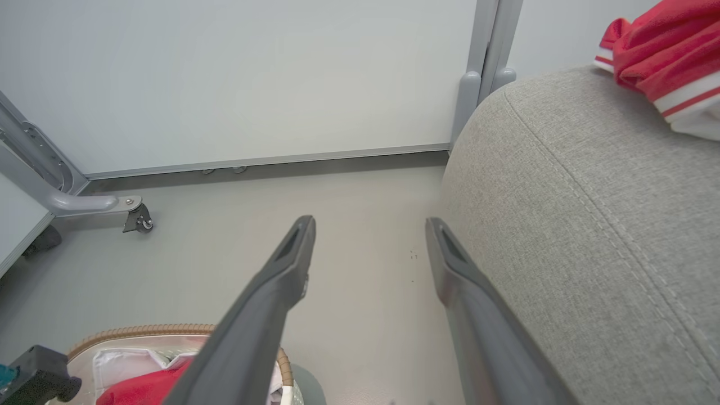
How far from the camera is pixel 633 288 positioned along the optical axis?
135 mm

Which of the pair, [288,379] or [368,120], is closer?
[288,379]

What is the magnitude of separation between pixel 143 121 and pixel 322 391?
2.239 feet

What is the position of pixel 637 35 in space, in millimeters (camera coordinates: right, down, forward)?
(189, -129, 177)

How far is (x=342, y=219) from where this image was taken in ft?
2.081

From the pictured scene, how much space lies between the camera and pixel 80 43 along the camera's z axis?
48.6 cm

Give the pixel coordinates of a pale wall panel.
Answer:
[253, 72]

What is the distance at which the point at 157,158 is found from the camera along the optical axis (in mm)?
685

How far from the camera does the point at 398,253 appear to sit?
0.558 m

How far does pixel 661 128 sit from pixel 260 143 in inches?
26.11

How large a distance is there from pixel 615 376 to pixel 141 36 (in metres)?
0.763

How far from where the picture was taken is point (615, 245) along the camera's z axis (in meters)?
0.149

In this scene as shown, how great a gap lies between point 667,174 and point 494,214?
0.354 ft

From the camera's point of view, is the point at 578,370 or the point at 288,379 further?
the point at 288,379

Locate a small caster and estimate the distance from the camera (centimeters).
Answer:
(140, 220), 63.8 centimeters

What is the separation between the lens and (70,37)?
0.476 meters

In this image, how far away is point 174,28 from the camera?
0.476 meters

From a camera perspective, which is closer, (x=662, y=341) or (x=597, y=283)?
(x=662, y=341)

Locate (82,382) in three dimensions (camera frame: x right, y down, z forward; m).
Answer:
(-0.351, 0.203, 0.321)
